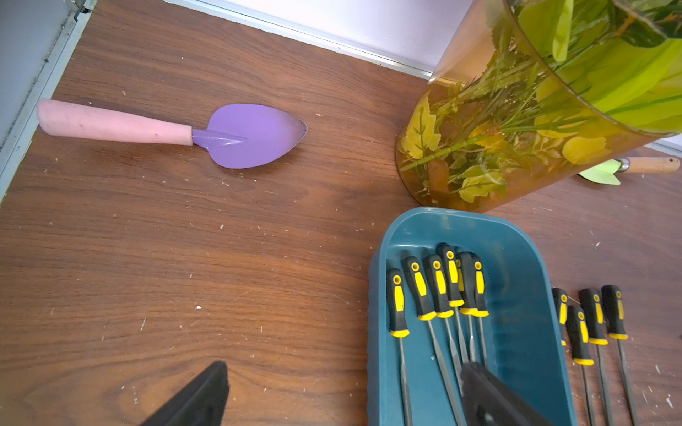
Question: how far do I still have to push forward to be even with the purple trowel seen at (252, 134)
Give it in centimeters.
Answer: Roughly 21.4 cm.

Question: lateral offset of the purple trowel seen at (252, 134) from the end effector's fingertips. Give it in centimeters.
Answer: That's 9.7 cm left.

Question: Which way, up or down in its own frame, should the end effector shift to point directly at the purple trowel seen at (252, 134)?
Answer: It's up.

